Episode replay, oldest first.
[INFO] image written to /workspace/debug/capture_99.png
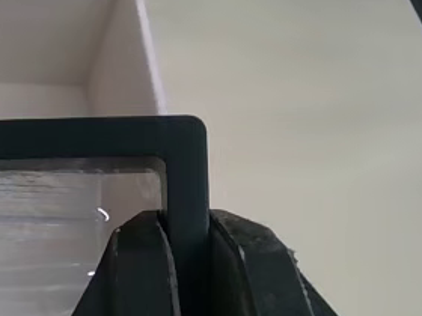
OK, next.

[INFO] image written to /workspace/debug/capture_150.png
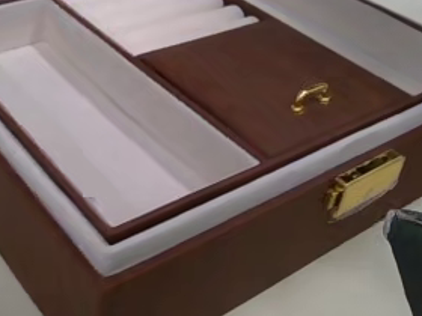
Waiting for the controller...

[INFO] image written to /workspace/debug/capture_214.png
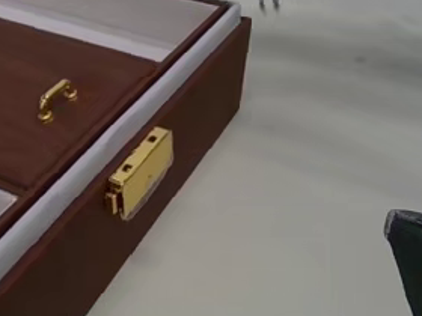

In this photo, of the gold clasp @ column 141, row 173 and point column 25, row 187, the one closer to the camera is point column 25, row 187.
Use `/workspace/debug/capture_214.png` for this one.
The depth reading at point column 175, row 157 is 9 inches.
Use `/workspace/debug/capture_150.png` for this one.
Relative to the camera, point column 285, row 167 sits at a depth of 8 inches.
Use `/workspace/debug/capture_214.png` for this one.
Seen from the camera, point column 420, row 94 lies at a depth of 13 inches.
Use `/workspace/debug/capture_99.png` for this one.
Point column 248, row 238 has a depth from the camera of 3 inches.
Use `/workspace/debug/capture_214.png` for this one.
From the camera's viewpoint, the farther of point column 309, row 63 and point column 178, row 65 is point column 309, row 63.
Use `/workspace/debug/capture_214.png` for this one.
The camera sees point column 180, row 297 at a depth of 8 inches.
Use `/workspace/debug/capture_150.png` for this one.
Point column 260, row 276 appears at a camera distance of 8 inches.
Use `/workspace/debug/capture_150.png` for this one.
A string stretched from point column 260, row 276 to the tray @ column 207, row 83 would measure 3 inches.
